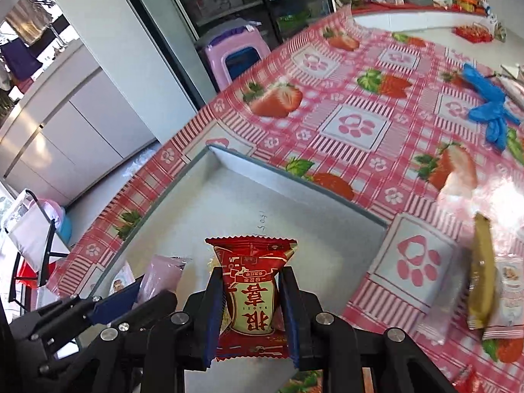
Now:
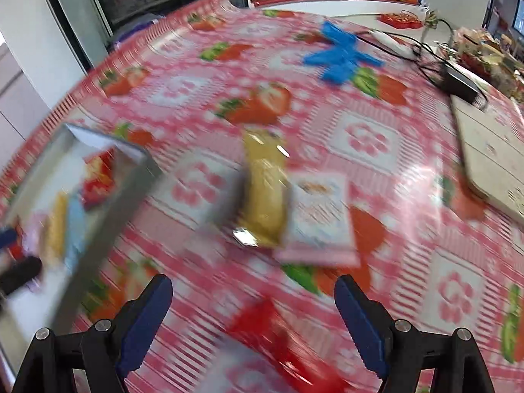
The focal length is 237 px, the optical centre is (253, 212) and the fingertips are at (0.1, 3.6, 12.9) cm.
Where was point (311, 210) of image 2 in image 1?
[510, 296]
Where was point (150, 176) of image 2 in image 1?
[375, 247]
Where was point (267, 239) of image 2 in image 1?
[481, 321]
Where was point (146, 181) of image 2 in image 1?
[374, 255]
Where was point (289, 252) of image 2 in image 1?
[495, 333]
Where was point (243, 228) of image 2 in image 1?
[468, 314]
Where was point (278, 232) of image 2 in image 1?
[489, 315]
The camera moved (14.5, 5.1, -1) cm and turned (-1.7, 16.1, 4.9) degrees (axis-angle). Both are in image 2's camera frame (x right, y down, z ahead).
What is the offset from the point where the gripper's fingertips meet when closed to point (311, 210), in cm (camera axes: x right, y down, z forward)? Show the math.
Match in image 1: (510, 296)
Lens distortion: too large to triangulate
Estimated depth ≈ 16.5 cm
Right of the camera = (x - centre x) * depth / focal length = (311 - 253) * 16.5 / 237 = 4.0 cm
Down from the camera = (y - centre y) * depth / focal length = (210 - 212) * 16.5 / 237 = -0.1 cm
Offset = (right, down, depth) - fingertips = (4.0, -0.1, 16.5) - (0.1, 3.6, 12.9) = (3.9, -3.7, 3.6) cm
Between the fingers? no
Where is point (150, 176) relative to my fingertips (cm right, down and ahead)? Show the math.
Match in image 1: (375, 247)
Lens distortion: too large to triangulate
Estimated depth ≈ 20.1 cm
Right of the camera ≈ -9.4 cm
Down from the camera ≈ -3.4 cm
Offset = (right, down, depth) - fingertips = (-9.4, -3.4, 20.1) - (0.1, 3.6, 12.9) = (-9.5, -7.0, 7.2) cm
Between the fingers? no
